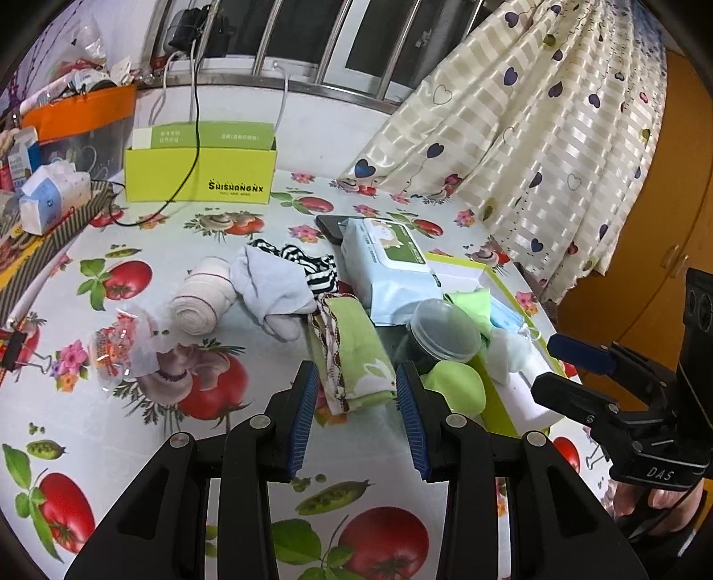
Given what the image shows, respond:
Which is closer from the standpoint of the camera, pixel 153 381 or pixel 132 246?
pixel 153 381

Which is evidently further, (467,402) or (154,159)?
(154,159)

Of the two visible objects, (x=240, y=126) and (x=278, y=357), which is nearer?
(x=278, y=357)

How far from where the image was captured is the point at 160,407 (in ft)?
0.52

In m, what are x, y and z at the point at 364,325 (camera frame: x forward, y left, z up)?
(0.236, -0.009, -0.022)

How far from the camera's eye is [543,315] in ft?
1.30

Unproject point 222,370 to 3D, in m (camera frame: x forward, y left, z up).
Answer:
(0.202, 0.109, -0.059)

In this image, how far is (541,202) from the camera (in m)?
0.68

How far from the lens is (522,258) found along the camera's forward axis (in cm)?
82.1

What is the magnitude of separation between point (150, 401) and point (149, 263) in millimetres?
178

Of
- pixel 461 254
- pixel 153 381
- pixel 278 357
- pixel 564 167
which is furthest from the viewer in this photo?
pixel 564 167

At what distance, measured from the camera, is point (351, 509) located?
5.93 inches

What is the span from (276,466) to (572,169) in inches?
37.54

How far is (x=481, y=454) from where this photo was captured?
6.0 centimetres

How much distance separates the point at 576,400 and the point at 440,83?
63.5 cm

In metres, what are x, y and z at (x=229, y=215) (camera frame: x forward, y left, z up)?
(0.375, 0.191, 0.129)

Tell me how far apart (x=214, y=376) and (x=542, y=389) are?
228 millimetres

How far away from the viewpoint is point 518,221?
76.0 centimetres

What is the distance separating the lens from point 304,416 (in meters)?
0.09

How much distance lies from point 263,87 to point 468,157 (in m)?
0.49

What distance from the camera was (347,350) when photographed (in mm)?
215

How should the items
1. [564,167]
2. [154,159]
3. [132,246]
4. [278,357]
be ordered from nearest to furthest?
[278,357] < [132,246] < [154,159] < [564,167]

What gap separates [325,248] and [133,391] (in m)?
0.29
